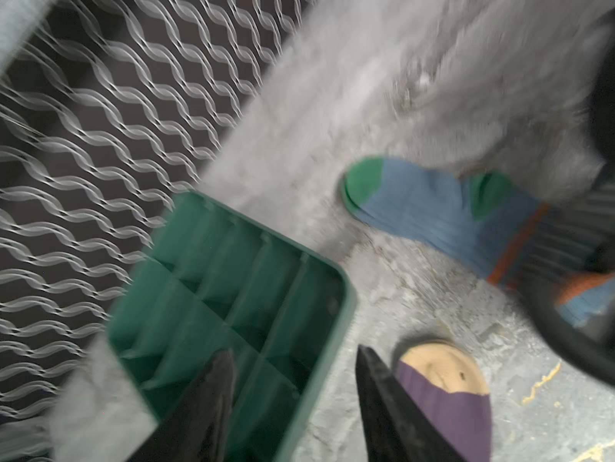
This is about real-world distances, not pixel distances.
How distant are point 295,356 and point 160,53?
49.0 cm

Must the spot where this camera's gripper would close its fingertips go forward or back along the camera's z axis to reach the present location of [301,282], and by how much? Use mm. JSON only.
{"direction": "forward", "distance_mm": 198}

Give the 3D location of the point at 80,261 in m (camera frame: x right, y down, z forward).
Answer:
(-0.412, 0.051, 0.453)

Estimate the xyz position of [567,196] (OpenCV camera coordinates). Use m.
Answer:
(0.263, -0.033, 0.275)

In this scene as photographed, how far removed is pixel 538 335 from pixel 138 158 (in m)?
0.596

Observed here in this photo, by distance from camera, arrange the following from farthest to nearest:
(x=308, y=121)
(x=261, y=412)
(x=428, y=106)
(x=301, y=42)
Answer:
1. (x=301, y=42)
2. (x=308, y=121)
3. (x=428, y=106)
4. (x=261, y=412)

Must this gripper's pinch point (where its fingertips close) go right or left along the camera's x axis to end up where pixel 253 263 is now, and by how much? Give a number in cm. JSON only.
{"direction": "left", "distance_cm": 7.7}

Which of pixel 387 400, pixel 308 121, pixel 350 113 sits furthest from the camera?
pixel 308 121

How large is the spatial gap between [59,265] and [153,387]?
289 mm

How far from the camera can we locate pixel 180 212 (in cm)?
39.7

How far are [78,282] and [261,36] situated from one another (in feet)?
1.896

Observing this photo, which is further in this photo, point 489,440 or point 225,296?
point 225,296

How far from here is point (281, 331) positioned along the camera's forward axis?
0.296m

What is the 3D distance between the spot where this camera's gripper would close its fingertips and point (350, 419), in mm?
249

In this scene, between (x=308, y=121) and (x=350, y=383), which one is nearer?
(x=350, y=383)

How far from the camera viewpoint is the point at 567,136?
0.951 feet

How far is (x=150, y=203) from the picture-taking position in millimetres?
501

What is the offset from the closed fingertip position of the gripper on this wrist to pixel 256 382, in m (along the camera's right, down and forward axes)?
(-0.051, 0.106, 0.190)

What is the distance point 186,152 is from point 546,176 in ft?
1.833

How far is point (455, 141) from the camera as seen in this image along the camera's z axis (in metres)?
0.337

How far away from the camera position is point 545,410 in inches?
9.41

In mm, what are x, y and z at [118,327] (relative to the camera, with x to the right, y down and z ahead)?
(-282, 134, 379)

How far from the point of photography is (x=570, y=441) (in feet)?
0.751

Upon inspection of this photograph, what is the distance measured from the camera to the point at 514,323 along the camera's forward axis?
0.263m

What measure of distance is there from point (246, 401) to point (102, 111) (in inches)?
17.63

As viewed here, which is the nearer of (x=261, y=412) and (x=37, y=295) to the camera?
(x=261, y=412)

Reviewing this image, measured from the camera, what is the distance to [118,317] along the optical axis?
37.8cm
